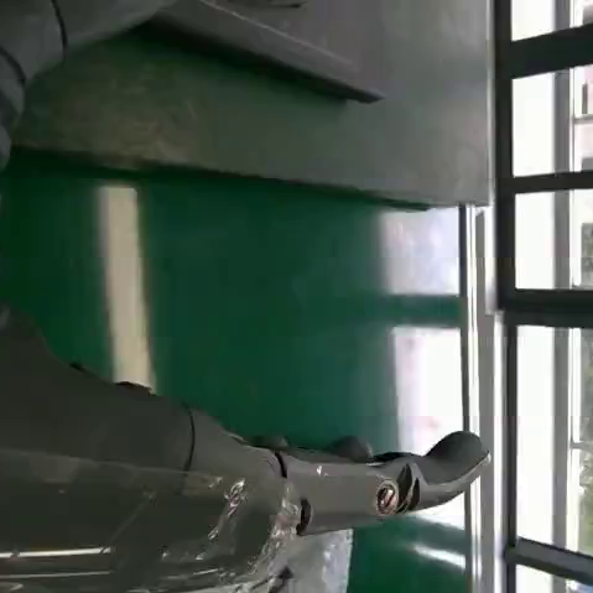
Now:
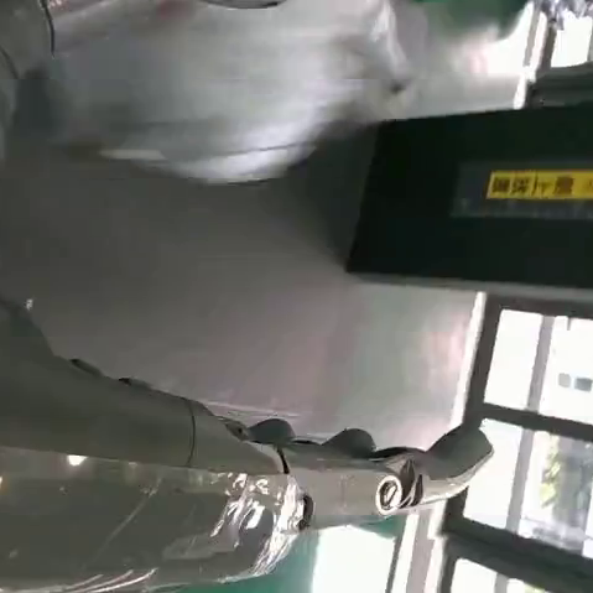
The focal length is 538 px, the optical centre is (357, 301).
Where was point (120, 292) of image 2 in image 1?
out of view
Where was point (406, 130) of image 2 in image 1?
out of view
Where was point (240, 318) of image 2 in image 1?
out of view
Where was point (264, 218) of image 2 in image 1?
out of view
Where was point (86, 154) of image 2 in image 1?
out of view
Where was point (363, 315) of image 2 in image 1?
out of view
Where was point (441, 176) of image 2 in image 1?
out of view
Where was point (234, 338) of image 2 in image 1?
out of view
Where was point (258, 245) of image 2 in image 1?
out of view
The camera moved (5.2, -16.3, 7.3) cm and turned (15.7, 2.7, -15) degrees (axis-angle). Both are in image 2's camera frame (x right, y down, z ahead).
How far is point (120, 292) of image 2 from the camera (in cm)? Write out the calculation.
In image 1: out of view, so can't triangulate
Estimated depth ≈ 28.3 cm
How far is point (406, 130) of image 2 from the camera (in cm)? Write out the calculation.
In image 1: out of view, so can't triangulate
Estimated depth ≈ 45.7 cm
